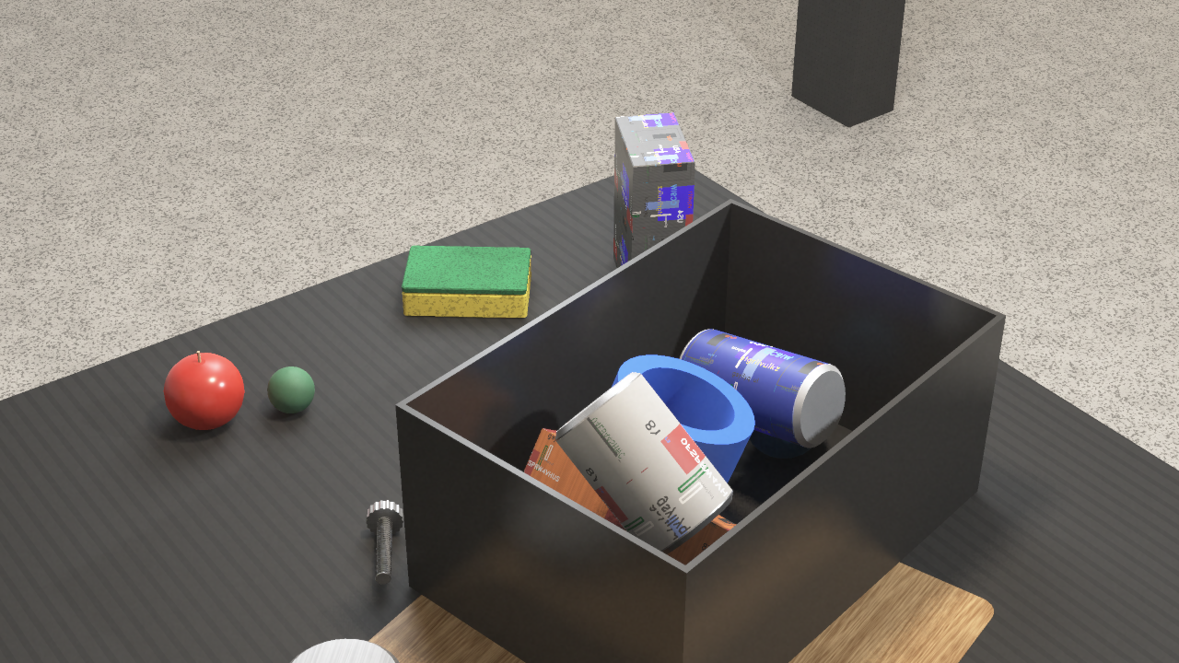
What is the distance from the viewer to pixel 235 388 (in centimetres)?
146.8

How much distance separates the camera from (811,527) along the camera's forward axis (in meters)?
1.207

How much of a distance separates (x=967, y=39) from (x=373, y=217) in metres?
1.540

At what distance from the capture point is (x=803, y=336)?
147.3cm

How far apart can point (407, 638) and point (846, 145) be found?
102.29 inches

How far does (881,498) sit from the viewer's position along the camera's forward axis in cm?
127.9

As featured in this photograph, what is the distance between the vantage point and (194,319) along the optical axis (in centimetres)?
317.6

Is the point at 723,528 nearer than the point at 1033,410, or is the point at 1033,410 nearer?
the point at 723,528

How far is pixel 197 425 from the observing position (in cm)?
146.6

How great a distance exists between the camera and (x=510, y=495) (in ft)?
3.891

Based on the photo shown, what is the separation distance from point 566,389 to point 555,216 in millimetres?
427

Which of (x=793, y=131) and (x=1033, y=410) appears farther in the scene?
(x=793, y=131)

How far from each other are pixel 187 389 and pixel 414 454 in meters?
0.295

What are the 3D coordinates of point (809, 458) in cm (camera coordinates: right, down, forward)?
(18.0, 10.4, 145.3)

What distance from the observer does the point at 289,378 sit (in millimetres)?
1485

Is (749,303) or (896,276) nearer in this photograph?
(896,276)

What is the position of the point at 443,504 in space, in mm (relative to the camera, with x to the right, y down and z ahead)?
(-103, 121, 1247)
